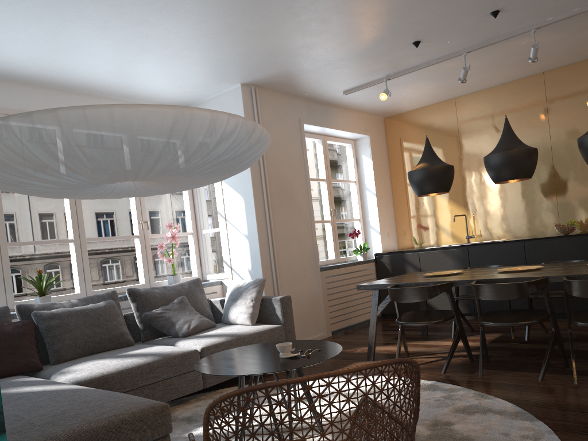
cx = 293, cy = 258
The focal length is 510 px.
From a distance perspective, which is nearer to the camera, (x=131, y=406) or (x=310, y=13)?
(x=131, y=406)

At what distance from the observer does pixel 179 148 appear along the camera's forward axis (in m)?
2.04

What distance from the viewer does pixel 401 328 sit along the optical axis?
4300mm

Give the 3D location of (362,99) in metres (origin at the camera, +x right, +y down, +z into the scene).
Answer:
(0.83, -1.95, 6.19)

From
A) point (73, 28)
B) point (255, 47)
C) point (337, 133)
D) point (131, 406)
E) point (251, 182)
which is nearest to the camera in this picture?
point (131, 406)

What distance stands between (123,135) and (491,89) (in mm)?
5643

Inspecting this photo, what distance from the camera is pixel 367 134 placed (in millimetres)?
6894

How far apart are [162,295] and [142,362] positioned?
1205 mm

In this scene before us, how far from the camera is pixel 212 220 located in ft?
191

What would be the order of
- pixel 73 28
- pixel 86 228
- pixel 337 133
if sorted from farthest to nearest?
1. pixel 86 228
2. pixel 337 133
3. pixel 73 28

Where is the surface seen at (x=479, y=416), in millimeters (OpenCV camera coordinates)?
(1041, 884, 2854)

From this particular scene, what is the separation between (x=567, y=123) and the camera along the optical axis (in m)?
5.80

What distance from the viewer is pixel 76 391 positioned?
8.82ft

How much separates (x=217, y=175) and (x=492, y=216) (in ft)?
16.0

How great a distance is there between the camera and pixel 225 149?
2.20 metres

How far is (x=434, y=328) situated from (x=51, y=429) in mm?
4415

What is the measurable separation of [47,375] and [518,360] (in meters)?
3.44

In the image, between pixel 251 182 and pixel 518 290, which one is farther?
pixel 251 182

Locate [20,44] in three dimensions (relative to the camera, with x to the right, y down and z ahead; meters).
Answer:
(-2.02, -1.58, 3.75)

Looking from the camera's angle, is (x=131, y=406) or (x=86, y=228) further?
(x=86, y=228)

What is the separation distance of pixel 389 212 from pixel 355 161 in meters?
0.86

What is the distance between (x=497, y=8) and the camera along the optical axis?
406 cm

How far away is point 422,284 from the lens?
13.5ft
